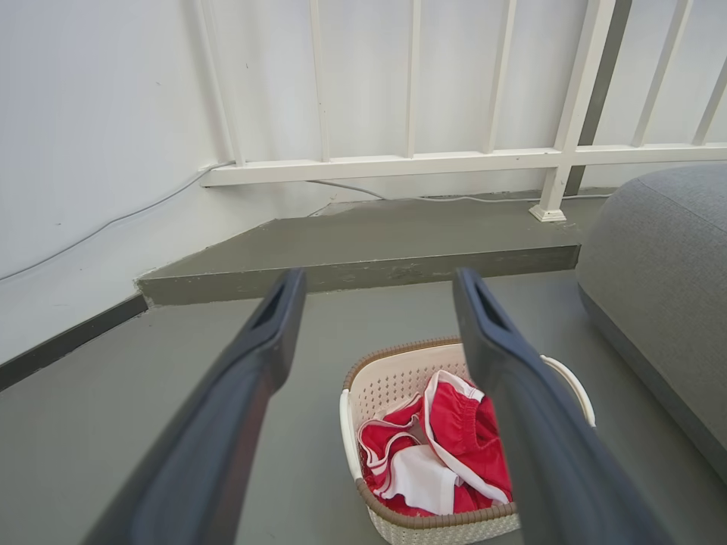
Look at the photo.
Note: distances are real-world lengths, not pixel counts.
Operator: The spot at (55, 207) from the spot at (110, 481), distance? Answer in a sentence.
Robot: A straight line from the spot at (55, 207) to the spot at (110, 481) would be 46.0 cm long.
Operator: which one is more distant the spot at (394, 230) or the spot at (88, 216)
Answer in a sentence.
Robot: Between the spot at (394, 230) and the spot at (88, 216), the greater distance from the camera belongs to the spot at (394, 230).
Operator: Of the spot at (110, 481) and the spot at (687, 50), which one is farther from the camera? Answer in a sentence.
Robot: Ranking the spot at (687, 50) and the spot at (110, 481) by depth, the farther comes out as the spot at (687, 50).
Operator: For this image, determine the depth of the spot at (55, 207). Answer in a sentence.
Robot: The camera sees the spot at (55, 207) at a depth of 62.5 cm.
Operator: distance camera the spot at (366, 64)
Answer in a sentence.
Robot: The distance from the camera to the spot at (366, 64) is 95.0 cm.
